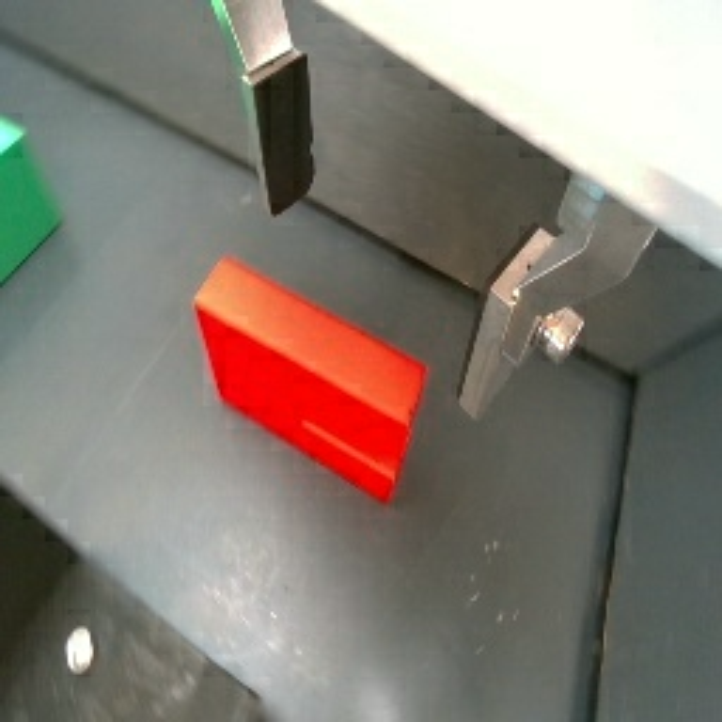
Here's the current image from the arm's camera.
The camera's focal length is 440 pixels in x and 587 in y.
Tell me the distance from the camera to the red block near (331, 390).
around 18.1 cm
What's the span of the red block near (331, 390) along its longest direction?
around 9.9 cm
